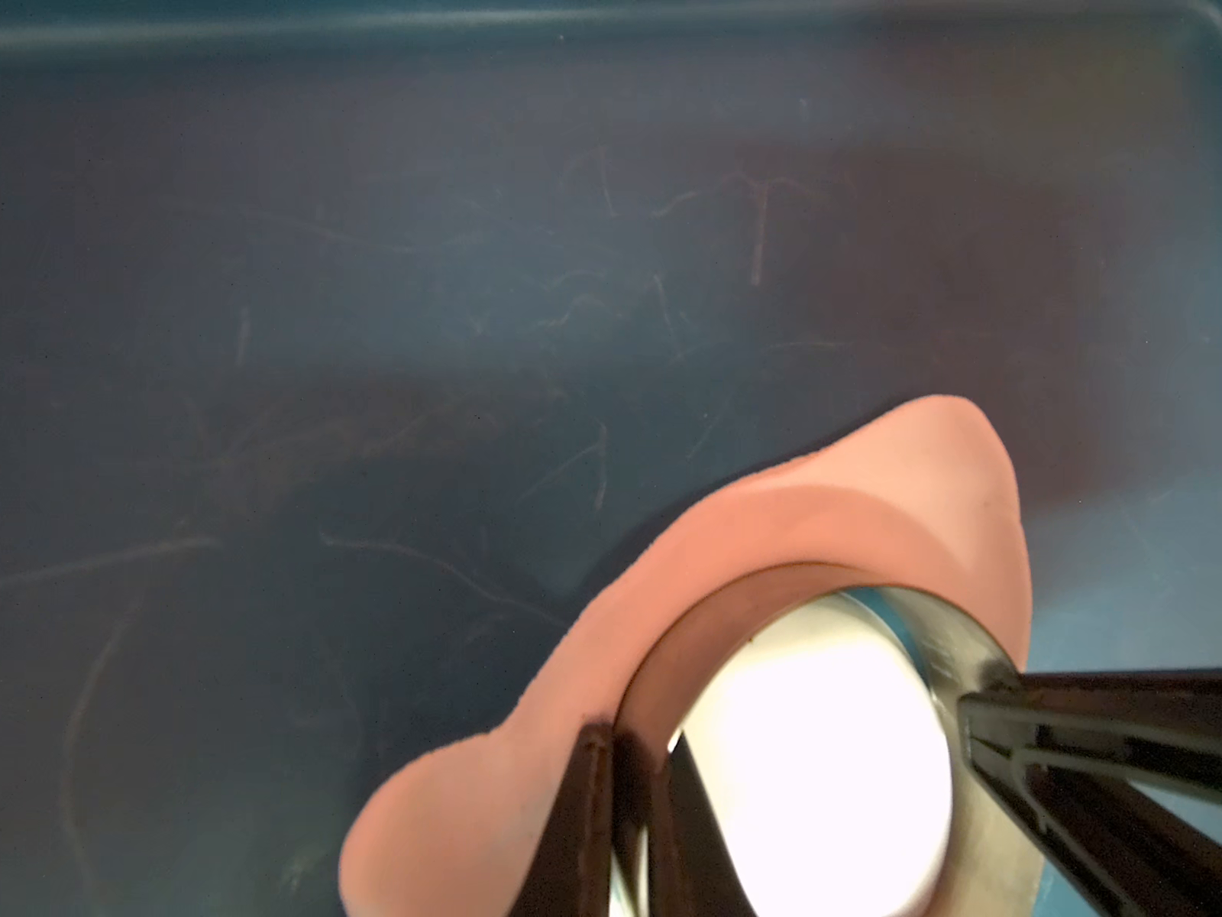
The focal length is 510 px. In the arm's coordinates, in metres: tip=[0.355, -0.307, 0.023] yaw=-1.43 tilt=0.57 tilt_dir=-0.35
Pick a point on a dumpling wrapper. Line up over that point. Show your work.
Dumpling wrapper: pixel (817, 755)
Spot straight below the gripper: (631, 745)
Error right in the picture ≈ 0.039 m
Error up in the picture ≈ -0.008 m
Picture right, in the arm's axes = (cos(yaw), sin(yaw)) = (cos(-1.43), sin(-1.43)) = (0.140, -0.990)
Picture up, in the arm's axes = (-sin(yaw), cos(yaw)) = (0.990, 0.140)
Move = error right × picture right + error up × picture up = 0.039 × (0.140, -0.990) + (-0.008) × (0.990, 0.140) = (-0.002, -0.040) m
Goal = tip + move = (0.355, -0.307) + (-0.002, -0.040) = (0.353, -0.347) m
Distance to move = √((-0.002)² + (-0.040)²) = 0.040 m
Lined up before moving (within 0.02 m)? 0.040 ≥ 0.02, so no
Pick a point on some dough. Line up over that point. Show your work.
Dough: pixel (817, 509)
Spot straight below the gripper: (631, 745)
Error right in the picture ≈ 0.043 m
Error up in the picture ≈ 0.040 m
Picture right, in the arm's axes = (cos(yaw), sin(yaw)) = (cos(-1.43), sin(-1.43)) = (0.140, -0.990)
Picture up, in the arm's axes = (-sin(yaw), cos(yaw)) = (0.990, 0.140)
Move = error right × picture right + error up × picture up = 0.043 × (0.140, -0.990) + 0.040 × (0.990, 0.140) = (0.046, -0.037) m
Goal = tip + move = (0.355, -0.307) + (0.046, -0.037) = (0.401, -0.344) m
Distance to move = √(0.046² + (-0.037)²) = 0.059 m
Lined up before moving (within 0.02 m)? 0.059 ≥ 0.02, so no
